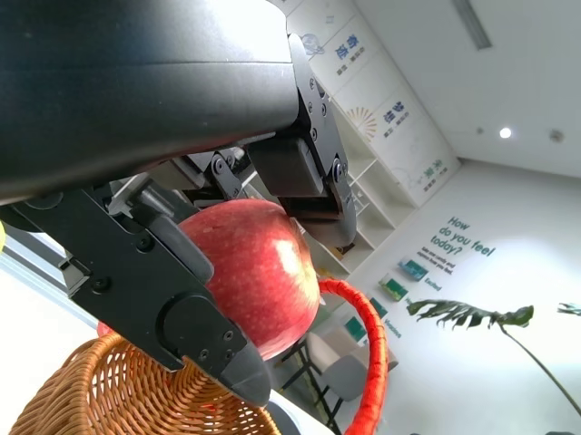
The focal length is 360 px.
range to the apple located at (x=258, y=273): 0.13 m
camera-to-surface at (x=493, y=37) distance: 2.50 m
measured depth of the surface at (x=400, y=50): 3.35 m
which nearer the surface at (x=478, y=224) vs the surface at (x=518, y=114): the surface at (x=518, y=114)
the surface at (x=555, y=62) depth (from camera): 2.29 m
Distance (the surface at (x=400, y=50), the apple located at (x=258, y=273)): 3.73 m
the surface at (x=359, y=32) camera range: 3.43 m
